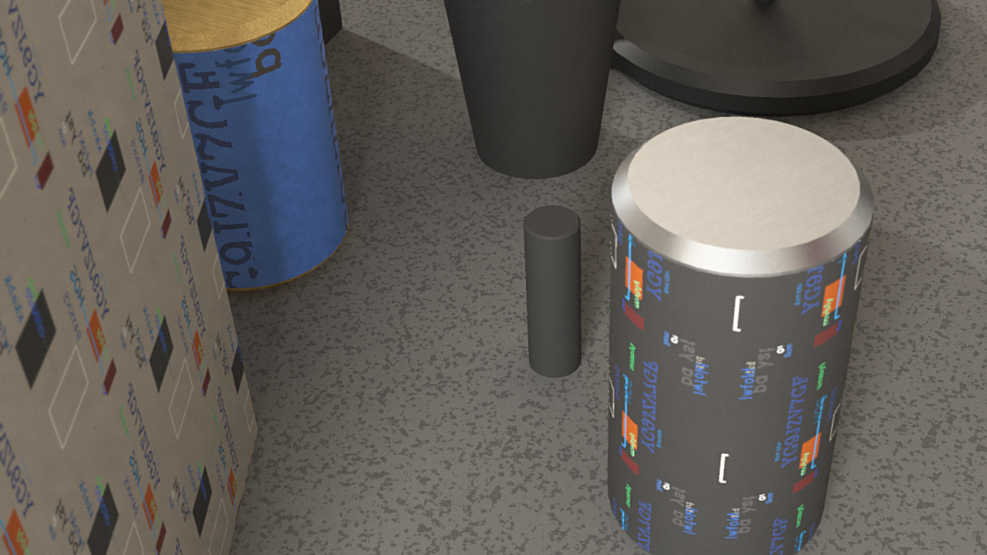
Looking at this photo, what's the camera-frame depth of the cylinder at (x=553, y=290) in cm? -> That's 43.6 cm.
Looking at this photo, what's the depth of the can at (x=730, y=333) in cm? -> That's 33.0 cm.
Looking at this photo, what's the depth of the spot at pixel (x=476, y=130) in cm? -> That's 55.4 cm.
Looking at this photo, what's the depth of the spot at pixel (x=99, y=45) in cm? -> That's 30.1 cm.
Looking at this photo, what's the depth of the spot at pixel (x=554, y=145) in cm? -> That's 54.1 cm.
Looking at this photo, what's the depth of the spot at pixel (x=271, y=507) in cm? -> That's 42.3 cm.
